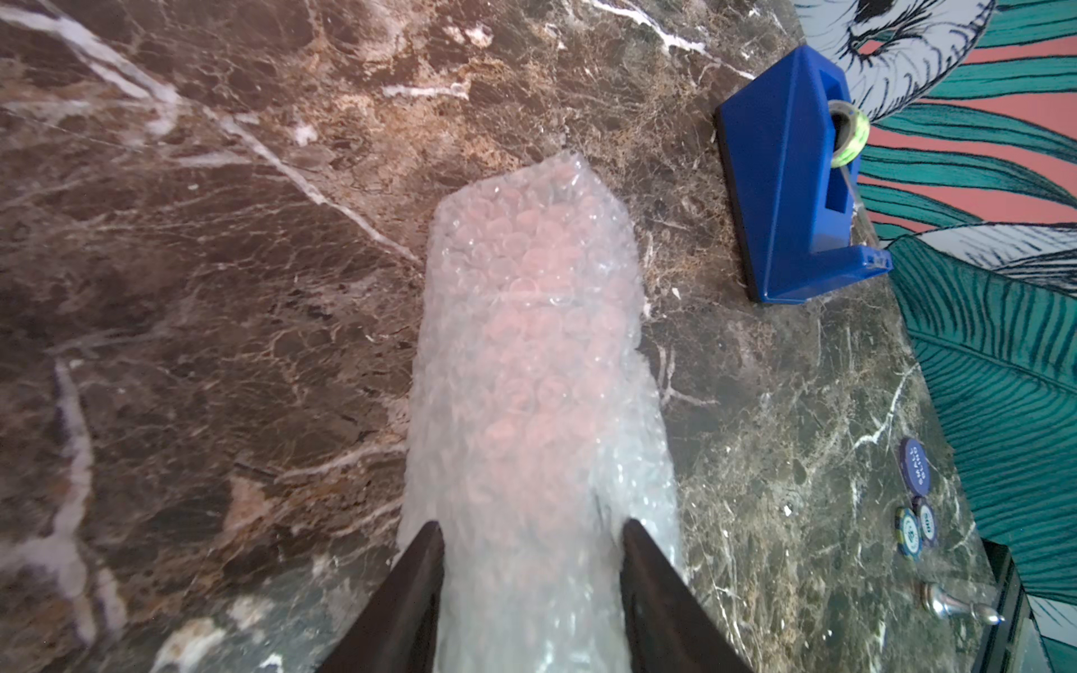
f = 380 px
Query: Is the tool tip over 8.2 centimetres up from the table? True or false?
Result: false
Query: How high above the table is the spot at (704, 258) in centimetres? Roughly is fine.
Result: Its height is 0 centimetres.
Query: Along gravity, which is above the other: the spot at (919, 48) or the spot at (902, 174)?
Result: The spot at (919, 48) is higher.
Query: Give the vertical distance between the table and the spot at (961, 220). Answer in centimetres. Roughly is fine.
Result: Its height is 5 centimetres.
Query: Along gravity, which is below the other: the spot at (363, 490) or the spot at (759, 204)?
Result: It's the spot at (363, 490).
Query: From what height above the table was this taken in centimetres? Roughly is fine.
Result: It's 15 centimetres up.
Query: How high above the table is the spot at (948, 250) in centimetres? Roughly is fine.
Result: It's 4 centimetres up.
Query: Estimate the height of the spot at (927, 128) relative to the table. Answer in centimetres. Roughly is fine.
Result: It's 5 centimetres up.
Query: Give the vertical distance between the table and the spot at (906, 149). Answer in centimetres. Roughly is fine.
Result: It's 3 centimetres up.
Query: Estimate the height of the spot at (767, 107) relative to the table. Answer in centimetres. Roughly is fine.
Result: Its height is 4 centimetres.
